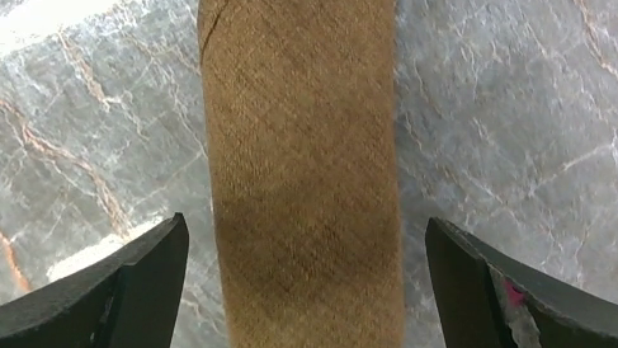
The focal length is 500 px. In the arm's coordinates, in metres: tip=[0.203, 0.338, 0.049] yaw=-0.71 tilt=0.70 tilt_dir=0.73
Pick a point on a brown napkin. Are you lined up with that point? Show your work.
Brown napkin: at (303, 147)
Going straight down, the gripper lands at: (303, 223)
Gap right in the image ≈ 0.000 m
Gap up in the image ≈ 0.023 m
Image right, in the arm's axes = (cos(yaw), sin(yaw)) = (cos(-0.71), sin(-0.71)) = (0.758, -0.652)
Image up, in the arm's axes = (-sin(yaw), cos(yaw)) = (0.652, 0.758)
Move = gap right * image right + gap up * image up = 0.000 * (0.758, -0.652) + 0.023 * (0.652, 0.758) = (0.015, 0.017) m
Target = tip + move = (0.203, 0.338) + (0.015, 0.017) = (0.218, 0.355) m
Distance to move = sqrt(0.015^2 + 0.017^2) = 0.023 m
Lined up (within 0.02 m)? 0.023 >= 0.02, so no
